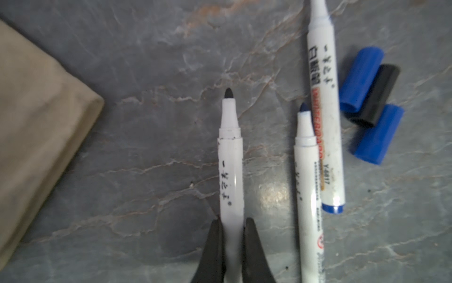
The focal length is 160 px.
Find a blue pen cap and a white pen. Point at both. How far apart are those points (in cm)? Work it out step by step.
Blue pen cap: pixel (355, 87), depth ≈ 9.2 cm
White pen: pixel (309, 228), depth ≈ 9.8 cm
Gap across the image ≈ 8.2 cm
Depth gap = 9.8 - 9.2 = 0.6 cm
Straight-line distance = √(gap across the image² + depth gap²) = √(8.2² + 0.6²) = 8.2 cm
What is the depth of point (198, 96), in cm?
9.9
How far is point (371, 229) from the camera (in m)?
0.112
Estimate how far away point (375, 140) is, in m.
0.097
